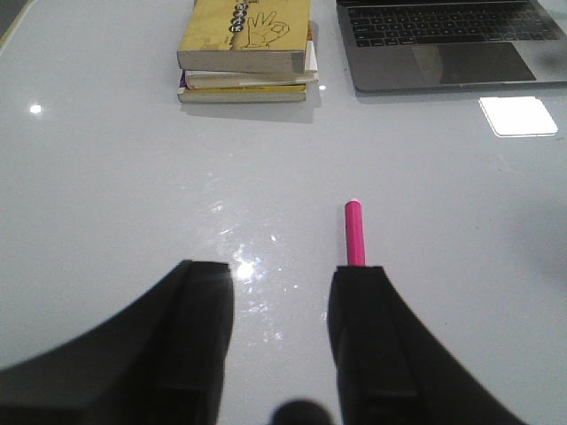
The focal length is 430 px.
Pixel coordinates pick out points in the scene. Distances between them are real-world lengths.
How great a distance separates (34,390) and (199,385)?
2.6 centimetres

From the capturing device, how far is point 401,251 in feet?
1.28

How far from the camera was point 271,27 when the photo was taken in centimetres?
50.9

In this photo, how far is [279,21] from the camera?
515 millimetres

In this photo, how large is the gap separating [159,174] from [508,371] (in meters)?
0.36

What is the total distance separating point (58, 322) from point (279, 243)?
0.628 ft

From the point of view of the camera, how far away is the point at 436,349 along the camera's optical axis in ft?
0.27

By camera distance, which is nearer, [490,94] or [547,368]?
[547,368]

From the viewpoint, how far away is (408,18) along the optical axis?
0.63 metres

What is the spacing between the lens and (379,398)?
2.84 inches

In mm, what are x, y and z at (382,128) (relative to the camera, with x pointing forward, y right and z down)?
(494, 111, -73)

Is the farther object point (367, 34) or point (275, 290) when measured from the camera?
point (367, 34)

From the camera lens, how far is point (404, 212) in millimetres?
418

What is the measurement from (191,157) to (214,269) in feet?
1.22

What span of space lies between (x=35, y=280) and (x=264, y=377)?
0.705 feet

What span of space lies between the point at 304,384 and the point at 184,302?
0.828 ft

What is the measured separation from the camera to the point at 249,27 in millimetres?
511

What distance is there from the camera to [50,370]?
6.6cm

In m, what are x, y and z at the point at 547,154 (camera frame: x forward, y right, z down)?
(0.463, 0.278, -0.041)

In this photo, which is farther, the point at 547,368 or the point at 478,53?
the point at 478,53

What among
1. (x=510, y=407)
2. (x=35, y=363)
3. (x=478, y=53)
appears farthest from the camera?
(x=478, y=53)

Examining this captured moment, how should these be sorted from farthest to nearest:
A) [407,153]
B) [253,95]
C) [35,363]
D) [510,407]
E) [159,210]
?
[253,95] → [407,153] → [159,210] → [510,407] → [35,363]

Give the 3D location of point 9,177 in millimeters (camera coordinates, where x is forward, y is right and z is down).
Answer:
(454, -285, -16)
